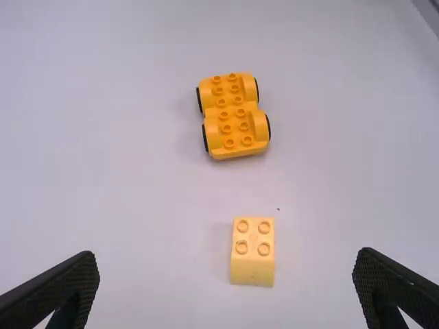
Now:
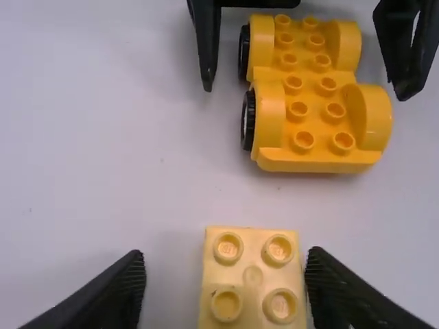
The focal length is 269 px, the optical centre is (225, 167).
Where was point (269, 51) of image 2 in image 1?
[210, 99]
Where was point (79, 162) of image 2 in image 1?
[131, 173]
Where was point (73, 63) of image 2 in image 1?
[112, 123]
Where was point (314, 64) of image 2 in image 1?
[234, 101]
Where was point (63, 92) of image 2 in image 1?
[112, 140]
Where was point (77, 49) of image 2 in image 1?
[112, 115]
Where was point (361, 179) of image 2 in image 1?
[266, 154]
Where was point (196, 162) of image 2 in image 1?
[185, 162]
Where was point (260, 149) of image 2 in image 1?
[211, 150]
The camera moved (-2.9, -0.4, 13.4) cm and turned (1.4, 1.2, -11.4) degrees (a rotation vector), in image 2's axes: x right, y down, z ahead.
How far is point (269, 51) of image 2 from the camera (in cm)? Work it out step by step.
Same point in image 1: (210, 99)
Lens distortion: small
With the camera's turn undone = (210, 99) rotated by (-1.4, -1.2, 11.4) degrees = (218, 104)
Parallax in y = 104 - 51 = 53 px
Pixels from centre = 104 - 167 = -63 px
Depth = (focal length * move down - pixels from centre * move ahead) / parallax = (269 * (-0.4) - (-63) * 13.4) / 53 = (-107.6 - (-844.2)) / 53 = 736.6 / 53 = 13.9 cm
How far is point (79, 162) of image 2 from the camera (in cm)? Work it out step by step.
Same point in image 1: (131, 173)
Lens distortion: small
With the camera's turn undone = (131, 173) rotated by (-1.4, -1.2, 11.4) degrees = (125, 160)
Parallax in x = 125 - 79 = 46 px
Pixels from centre = 125 - 225 = -100 px
Depth = (focal length * move right - pixels from centre * move ahead) / parallax = (269 * (-2.9) - (-100) * 13.4) / 46 = (-780.1 - (-1340)) / 46 = 559.9 / 46 = 12.2 cm
